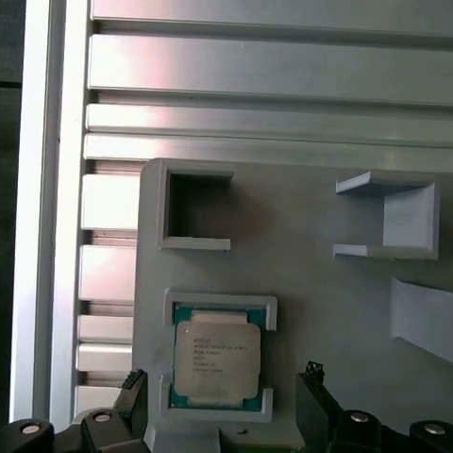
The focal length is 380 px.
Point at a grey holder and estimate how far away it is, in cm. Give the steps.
Pixel: (411, 202)
Edge pixels: (385, 258), (389, 174)
Size in pixels = √((389 - 385)² + (258 - 174)²) = 84 px
True size ≈ 3.8 cm
Distance from the camera = focal length × true size / size in pixels = 380 × 3.8 / 84 = 17.2 cm
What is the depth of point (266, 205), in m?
0.20
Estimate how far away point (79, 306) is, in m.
0.21
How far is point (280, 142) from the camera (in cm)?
21.1
